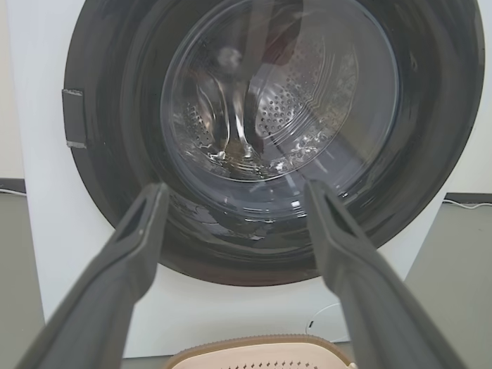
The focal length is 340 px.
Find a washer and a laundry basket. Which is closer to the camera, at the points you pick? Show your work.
Washer: pixel (261, 39), depth ≈ 39.9 cm
Laundry basket: pixel (299, 363), depth ≈ 48.5 cm
Compare the depths: 39.9 < 48.5
Closer to the camera: washer
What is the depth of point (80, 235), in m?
0.43
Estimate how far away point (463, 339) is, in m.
0.62
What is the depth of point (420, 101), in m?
0.41
